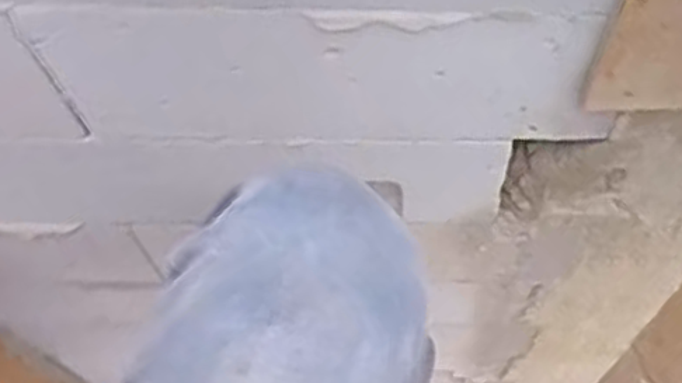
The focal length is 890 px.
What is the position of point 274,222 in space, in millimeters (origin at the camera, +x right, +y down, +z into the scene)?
(-26, 12, 362)

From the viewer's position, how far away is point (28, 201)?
95.2 cm

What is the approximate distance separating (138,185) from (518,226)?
0.401 meters

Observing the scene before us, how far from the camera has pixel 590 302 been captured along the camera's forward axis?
47.59 inches

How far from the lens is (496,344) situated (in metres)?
1.407

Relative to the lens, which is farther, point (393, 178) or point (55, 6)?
point (393, 178)

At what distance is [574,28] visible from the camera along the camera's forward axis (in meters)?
0.633

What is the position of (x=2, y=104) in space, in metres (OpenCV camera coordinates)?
(-0.279, -0.074, 0.783)

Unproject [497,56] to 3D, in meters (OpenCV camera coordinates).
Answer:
(0.120, -0.103, 0.670)

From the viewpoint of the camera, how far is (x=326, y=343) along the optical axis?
348 mm

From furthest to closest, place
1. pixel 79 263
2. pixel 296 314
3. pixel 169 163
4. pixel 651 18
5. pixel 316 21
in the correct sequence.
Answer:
pixel 79 263 > pixel 169 163 > pixel 316 21 > pixel 651 18 > pixel 296 314

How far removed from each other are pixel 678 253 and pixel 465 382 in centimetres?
69.6

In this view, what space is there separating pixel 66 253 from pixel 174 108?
1.238 feet

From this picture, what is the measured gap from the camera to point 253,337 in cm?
34.7

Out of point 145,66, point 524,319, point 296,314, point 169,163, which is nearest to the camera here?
point 296,314

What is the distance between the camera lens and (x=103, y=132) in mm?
822

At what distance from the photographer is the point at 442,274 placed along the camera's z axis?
1112 millimetres

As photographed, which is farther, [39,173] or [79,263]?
[79,263]

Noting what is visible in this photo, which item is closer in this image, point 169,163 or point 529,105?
point 529,105

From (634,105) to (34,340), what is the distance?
1036 mm

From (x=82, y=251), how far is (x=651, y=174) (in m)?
0.643

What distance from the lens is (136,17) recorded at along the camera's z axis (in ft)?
2.163

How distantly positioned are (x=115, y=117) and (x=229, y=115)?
0.097 metres
